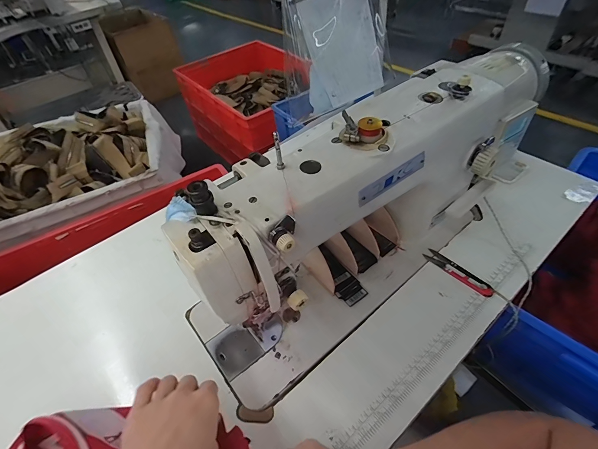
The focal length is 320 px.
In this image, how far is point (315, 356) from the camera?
411 millimetres

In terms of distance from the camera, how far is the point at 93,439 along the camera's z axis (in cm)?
23.5

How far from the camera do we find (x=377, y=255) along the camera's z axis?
49.8cm

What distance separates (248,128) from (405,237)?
1190mm

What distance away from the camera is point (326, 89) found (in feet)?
2.282

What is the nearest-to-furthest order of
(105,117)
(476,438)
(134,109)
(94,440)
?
(94,440) → (476,438) → (105,117) → (134,109)

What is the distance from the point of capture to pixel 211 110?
1.831 metres

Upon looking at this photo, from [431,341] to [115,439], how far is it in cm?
35.6

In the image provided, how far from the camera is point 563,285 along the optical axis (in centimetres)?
64.1

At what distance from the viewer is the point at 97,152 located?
119.3 cm

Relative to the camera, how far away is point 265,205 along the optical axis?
0.285 m

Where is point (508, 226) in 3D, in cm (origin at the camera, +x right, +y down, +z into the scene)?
(40.0, 0.3, 60.9)

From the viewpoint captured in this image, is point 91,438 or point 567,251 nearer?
point 91,438

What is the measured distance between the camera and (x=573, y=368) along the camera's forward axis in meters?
0.464

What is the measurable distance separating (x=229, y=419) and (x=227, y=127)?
1.574 metres

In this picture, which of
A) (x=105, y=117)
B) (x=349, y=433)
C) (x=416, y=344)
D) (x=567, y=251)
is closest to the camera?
(x=349, y=433)

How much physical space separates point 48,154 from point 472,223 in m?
1.372

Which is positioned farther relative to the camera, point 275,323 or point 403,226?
point 403,226

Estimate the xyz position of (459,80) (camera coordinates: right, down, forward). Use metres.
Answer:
(0.193, -0.173, 0.384)

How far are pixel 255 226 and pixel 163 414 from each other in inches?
6.20

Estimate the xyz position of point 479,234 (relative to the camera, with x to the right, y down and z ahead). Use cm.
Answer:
(29.5, 1.7, 52.1)

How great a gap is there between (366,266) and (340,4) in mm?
515
